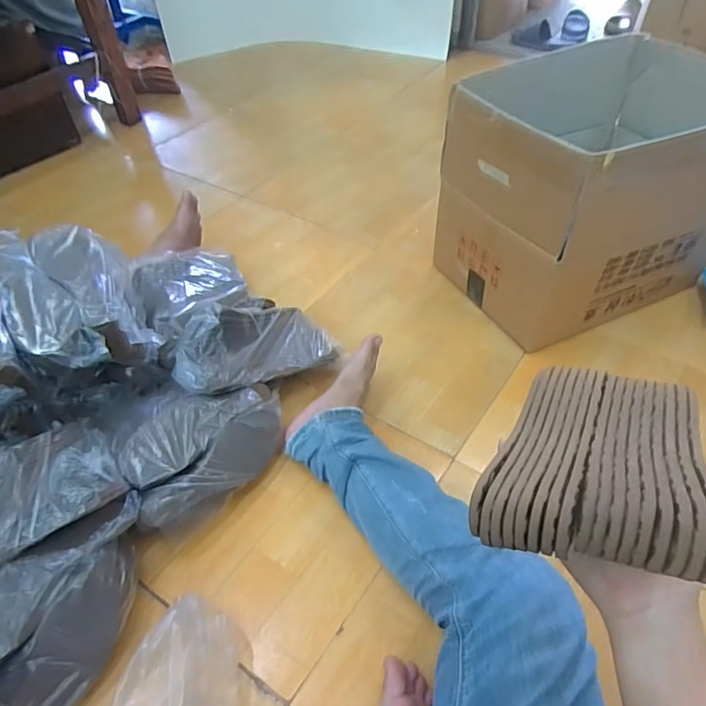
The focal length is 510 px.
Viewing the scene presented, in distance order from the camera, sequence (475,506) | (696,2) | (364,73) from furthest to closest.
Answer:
(364,73), (696,2), (475,506)

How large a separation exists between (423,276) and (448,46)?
1.272 m

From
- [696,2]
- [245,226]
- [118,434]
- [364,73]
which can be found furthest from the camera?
[364,73]

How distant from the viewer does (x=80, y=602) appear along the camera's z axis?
21.24 inches

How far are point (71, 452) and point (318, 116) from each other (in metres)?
1.349

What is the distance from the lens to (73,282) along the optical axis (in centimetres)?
70.5

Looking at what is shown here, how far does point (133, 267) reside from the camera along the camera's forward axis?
0.933 metres

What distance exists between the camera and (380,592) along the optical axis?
0.627m

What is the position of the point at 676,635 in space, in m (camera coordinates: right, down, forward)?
(0.174, 0.153, 0.261)

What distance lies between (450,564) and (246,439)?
1.123ft

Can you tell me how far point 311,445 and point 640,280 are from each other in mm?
649

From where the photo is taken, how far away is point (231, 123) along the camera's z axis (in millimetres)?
1641

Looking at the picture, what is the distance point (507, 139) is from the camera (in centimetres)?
80.3

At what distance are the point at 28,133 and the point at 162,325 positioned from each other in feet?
3.255

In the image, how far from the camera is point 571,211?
0.744 meters

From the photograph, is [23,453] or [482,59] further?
[482,59]

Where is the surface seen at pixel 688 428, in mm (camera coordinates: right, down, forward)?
(190, 45, 290)

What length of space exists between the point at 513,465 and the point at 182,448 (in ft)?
1.687

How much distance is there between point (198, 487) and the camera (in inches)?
26.26

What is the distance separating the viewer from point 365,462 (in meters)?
0.672

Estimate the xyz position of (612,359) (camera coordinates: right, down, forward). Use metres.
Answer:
(0.452, 0.019, 0.909)

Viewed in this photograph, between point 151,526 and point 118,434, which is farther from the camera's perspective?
point 118,434
